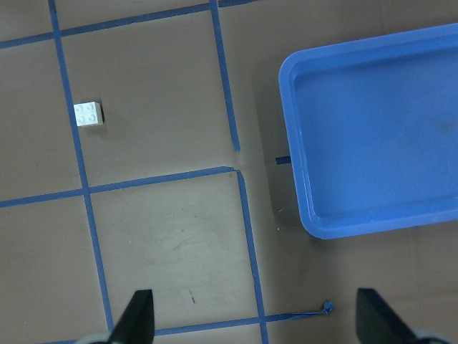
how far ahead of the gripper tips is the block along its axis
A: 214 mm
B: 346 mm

B

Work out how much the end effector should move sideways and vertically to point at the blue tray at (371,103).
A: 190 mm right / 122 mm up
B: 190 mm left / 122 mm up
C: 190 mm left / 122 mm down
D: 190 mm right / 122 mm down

A

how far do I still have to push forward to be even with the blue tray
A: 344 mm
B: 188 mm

A

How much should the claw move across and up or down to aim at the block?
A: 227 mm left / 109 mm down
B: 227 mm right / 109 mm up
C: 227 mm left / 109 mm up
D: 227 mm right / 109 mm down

C

